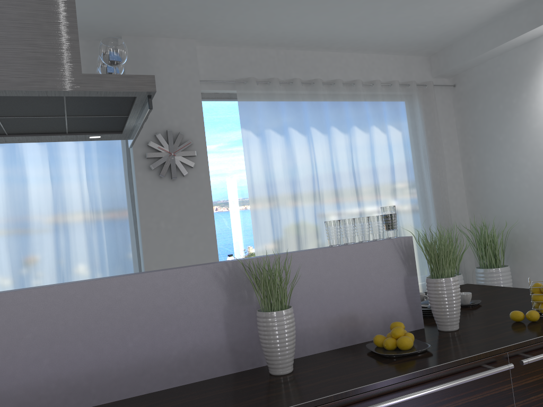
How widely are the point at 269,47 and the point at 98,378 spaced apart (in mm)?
4502

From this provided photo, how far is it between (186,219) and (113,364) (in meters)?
3.09

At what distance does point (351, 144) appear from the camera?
18.8 feet

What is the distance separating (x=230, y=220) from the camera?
17.2ft

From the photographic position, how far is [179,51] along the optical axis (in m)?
4.91

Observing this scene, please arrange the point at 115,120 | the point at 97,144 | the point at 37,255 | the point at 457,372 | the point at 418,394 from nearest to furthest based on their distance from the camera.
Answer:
the point at 418,394, the point at 457,372, the point at 115,120, the point at 37,255, the point at 97,144

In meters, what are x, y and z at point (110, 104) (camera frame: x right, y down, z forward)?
(-0.71, -0.44, 2.07)

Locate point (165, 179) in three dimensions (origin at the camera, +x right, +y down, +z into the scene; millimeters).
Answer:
(-1069, -243, 4730)

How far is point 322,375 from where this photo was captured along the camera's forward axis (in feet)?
5.70

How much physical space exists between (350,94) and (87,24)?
3061 mm

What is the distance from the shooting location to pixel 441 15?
16.7 ft

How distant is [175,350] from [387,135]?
467cm

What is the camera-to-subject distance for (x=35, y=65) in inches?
70.0

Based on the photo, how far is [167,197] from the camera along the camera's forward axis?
472cm

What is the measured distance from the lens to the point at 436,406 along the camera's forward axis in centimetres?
168

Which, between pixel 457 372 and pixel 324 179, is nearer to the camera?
pixel 457 372

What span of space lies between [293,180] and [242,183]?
0.58 meters

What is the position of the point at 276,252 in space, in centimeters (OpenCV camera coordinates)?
(6, 54, 517)

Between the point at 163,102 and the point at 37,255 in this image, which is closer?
the point at 37,255

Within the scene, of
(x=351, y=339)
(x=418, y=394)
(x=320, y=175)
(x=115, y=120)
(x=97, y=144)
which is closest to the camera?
(x=418, y=394)

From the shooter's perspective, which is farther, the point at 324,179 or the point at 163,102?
the point at 324,179

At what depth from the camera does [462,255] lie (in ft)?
17.9

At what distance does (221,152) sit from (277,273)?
142 inches
